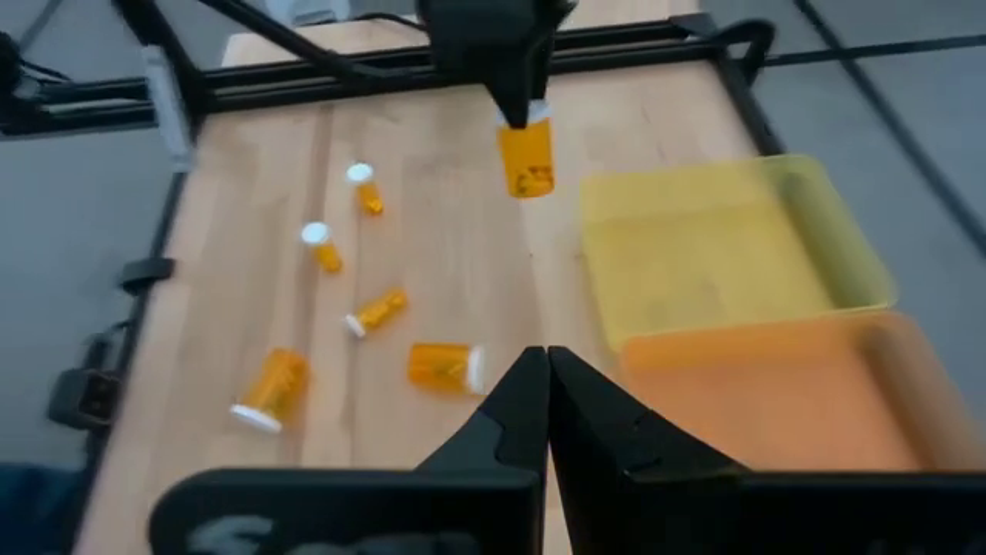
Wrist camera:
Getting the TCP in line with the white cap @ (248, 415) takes 0.223 m left and 0.203 m down.
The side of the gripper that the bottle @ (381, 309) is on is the left.
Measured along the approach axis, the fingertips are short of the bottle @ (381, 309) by 0.368 m.
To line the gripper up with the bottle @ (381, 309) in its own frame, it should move 0.127 m left and 0.150 m down.
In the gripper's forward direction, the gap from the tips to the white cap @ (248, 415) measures 0.261 m.
